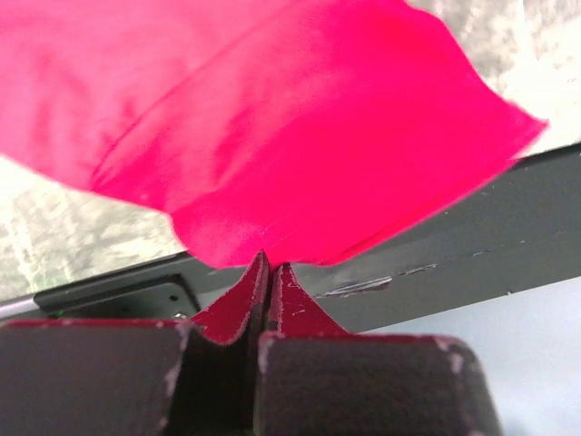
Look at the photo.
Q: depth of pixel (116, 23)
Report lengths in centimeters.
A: 18.0 cm
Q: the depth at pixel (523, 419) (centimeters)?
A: 40.3 cm
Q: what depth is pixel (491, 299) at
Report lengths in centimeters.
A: 29.9 cm
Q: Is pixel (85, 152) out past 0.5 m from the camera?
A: No
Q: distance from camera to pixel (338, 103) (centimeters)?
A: 20.4 cm
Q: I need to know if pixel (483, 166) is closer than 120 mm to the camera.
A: No
